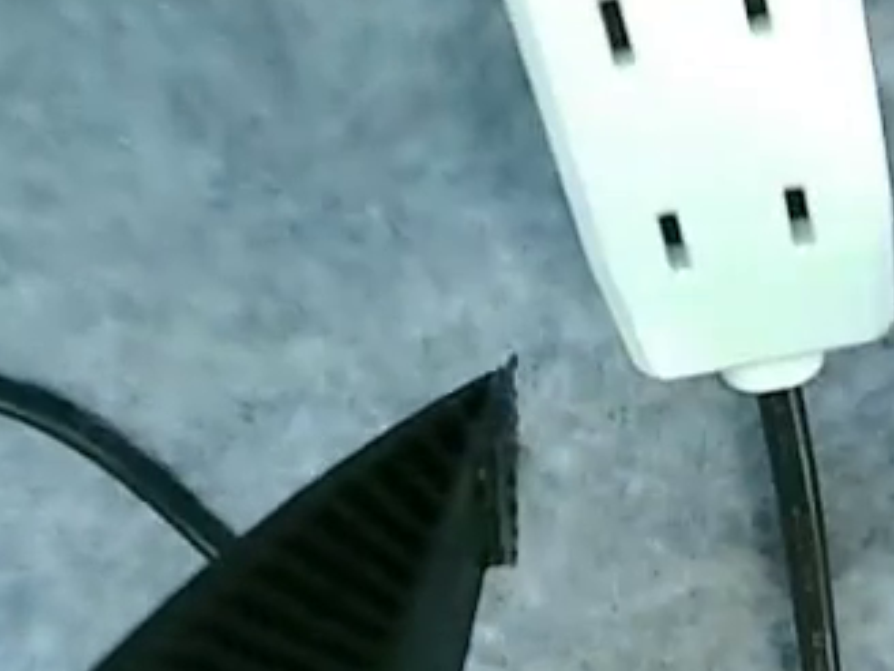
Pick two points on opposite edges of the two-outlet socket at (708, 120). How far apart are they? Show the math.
Physical size ≈ 2.6 cm
Opposite edges: (555, 159), (872, 79)
Size in the image = √((872 − 555)² + (159 − 79)²) = 327 px
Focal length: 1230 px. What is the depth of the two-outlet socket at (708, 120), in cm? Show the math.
Depth = focal length × physical size ÷ size in the image = 1230 × 2.6 ÷ 327 = 9.8 cm
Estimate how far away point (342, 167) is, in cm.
13.2
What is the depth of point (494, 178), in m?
0.13
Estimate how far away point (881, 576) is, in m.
0.16
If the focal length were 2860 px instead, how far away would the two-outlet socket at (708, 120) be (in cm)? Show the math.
Depth = focal length × physical size ÷ size in the image = 2860 × 2.6 ÷ 327 = 22.7 cm
